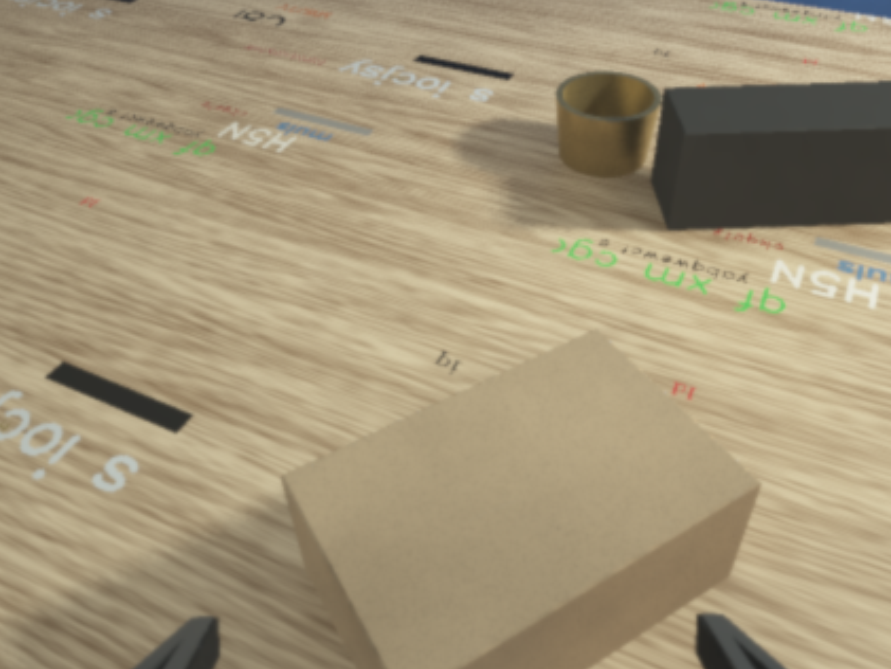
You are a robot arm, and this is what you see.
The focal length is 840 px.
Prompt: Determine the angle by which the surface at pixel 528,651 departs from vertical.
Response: 0°

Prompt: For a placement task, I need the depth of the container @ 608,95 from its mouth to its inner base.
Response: 3.4 cm

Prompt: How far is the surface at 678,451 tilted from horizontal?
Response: 0°

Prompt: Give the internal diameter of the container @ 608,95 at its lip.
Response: 5.0 cm

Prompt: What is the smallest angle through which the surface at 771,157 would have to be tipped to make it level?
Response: 90°

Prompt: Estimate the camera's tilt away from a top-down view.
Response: 46°

